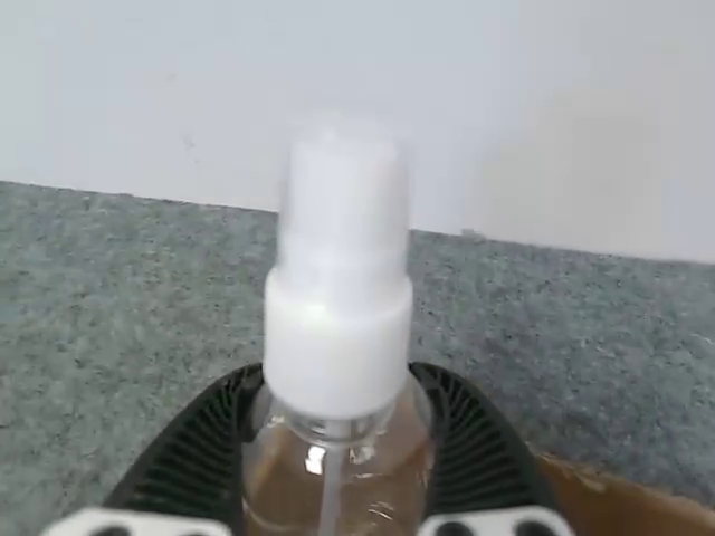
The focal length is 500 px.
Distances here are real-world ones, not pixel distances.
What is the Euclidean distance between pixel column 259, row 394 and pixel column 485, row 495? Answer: about 50mm
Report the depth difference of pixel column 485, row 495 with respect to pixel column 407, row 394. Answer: about -26mm
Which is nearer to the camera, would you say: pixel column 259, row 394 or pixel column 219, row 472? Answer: pixel column 219, row 472
